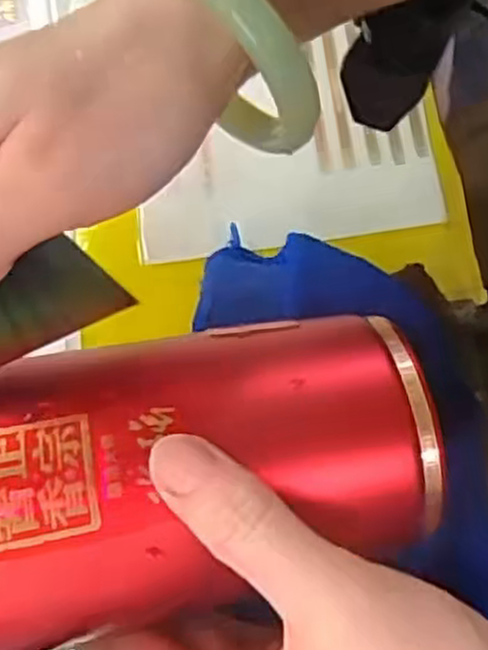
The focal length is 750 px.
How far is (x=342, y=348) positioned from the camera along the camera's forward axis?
0.254 m

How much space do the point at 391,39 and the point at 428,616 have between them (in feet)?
0.626

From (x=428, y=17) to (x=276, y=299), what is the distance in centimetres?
12.6

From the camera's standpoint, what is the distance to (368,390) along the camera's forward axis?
0.249 metres

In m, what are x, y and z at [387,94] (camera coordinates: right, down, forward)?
(0.056, -0.090, 0.279)

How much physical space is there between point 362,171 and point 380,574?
0.693ft

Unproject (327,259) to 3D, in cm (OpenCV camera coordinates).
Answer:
(3.5, -2.9, 31.5)

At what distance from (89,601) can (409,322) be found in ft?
0.505

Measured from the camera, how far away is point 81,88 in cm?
17.1

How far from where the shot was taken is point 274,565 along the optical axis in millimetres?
190

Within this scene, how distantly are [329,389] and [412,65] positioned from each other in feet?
0.408

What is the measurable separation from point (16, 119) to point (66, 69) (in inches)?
0.65

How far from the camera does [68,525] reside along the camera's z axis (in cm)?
21.0

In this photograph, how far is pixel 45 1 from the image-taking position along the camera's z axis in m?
0.391

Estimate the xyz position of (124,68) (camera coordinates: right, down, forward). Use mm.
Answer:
(-29, -62, 173)

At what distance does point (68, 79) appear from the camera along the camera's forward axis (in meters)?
0.170

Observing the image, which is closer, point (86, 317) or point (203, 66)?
point (203, 66)

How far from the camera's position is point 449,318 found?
305 millimetres

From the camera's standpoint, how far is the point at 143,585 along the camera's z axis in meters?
0.224
